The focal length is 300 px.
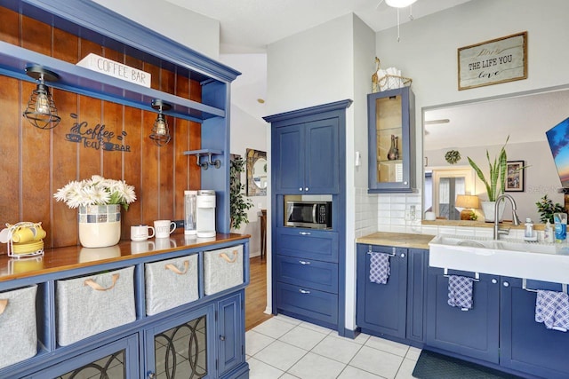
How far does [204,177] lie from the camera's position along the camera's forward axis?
2.34 m

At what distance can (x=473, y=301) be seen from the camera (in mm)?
2281

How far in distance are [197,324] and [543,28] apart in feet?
11.3

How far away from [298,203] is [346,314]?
116 cm

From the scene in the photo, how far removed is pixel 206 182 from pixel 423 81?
2347 mm

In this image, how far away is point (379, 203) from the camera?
329 centimetres

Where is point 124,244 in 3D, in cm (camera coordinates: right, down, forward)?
(-93, 32, 176)

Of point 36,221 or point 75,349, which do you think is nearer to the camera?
point 75,349

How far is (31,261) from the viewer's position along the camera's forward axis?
4.36 ft

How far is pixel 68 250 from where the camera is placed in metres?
1.56

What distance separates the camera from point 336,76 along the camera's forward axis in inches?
114

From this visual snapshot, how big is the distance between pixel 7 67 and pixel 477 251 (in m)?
2.96

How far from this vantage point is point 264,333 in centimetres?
287

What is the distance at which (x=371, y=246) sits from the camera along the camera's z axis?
2.74 metres

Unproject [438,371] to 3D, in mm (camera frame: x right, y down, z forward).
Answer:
(1135, 1342, 2227)

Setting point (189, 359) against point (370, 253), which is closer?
point (189, 359)

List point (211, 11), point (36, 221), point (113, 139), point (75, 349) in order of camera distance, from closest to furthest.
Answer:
point (75, 349) → point (36, 221) → point (113, 139) → point (211, 11)

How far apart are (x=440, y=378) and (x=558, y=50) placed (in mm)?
2683

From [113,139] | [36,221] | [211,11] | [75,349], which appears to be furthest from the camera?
[211,11]

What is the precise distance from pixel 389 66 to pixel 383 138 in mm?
830

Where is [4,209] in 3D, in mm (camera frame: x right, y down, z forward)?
(-1347, 94, 1452)

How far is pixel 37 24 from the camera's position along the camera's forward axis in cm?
157

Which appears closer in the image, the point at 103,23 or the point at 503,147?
the point at 103,23
